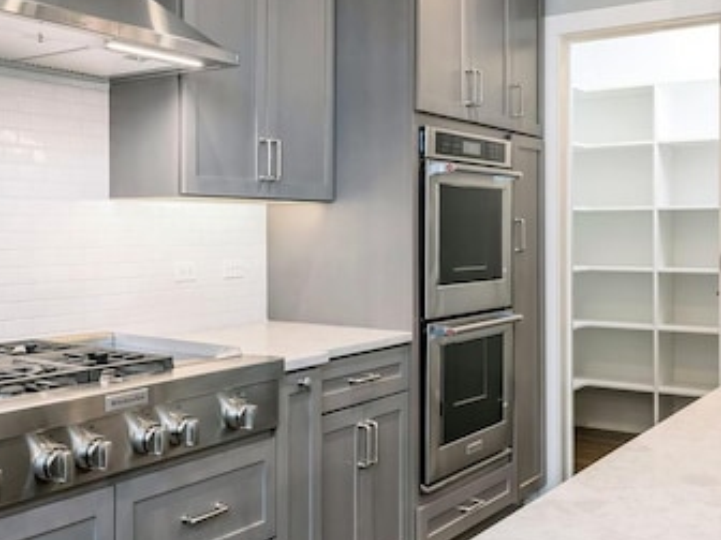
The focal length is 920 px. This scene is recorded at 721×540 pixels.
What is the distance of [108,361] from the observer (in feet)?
7.70

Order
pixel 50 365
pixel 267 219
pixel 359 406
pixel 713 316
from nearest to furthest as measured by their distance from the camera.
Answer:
1. pixel 50 365
2. pixel 359 406
3. pixel 267 219
4. pixel 713 316

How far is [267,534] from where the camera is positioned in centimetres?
261

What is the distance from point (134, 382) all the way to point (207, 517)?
0.44m

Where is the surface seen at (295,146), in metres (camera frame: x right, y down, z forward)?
(-0.24, -0.44, 3.27)

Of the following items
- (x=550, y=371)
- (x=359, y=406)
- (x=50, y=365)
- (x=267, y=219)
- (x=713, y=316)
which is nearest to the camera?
(x=50, y=365)

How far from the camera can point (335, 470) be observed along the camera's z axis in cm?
297

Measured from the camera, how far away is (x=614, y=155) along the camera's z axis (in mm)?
5906

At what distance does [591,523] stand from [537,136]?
130 inches

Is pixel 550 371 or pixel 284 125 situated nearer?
pixel 284 125

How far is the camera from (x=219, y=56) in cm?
252

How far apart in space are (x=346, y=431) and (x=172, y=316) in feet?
2.48

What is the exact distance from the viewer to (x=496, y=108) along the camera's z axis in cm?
395

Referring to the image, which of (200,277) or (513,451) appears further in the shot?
(513,451)

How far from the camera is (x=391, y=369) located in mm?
3274

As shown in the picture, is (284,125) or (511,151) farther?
(511,151)

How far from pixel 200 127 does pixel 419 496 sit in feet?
5.19

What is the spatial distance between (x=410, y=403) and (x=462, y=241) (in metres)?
0.69

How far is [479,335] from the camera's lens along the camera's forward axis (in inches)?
147

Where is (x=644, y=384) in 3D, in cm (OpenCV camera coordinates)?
(170, 69, 585)

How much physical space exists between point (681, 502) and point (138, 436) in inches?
47.6

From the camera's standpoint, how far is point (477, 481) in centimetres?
384

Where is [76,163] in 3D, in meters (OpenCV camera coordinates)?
(-0.91, -0.34, 2.85)
